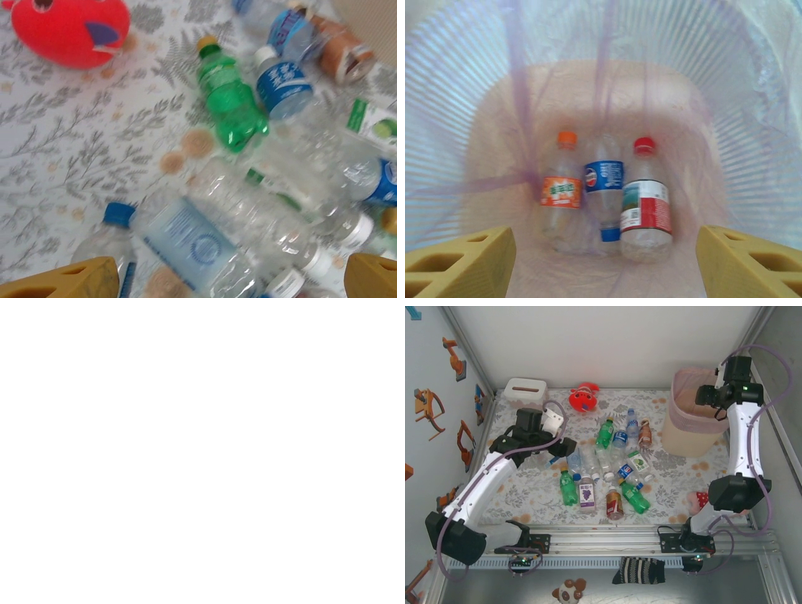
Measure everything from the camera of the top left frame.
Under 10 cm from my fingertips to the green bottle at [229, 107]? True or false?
false
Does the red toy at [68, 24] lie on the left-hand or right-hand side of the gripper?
left
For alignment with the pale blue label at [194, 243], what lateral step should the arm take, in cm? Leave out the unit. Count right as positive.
-3.3
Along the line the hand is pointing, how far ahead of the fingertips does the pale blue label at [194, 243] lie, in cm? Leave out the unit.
13.7
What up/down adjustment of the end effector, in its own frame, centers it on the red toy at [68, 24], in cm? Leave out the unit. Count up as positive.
+7.9
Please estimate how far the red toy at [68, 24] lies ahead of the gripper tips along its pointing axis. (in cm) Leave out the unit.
27.1
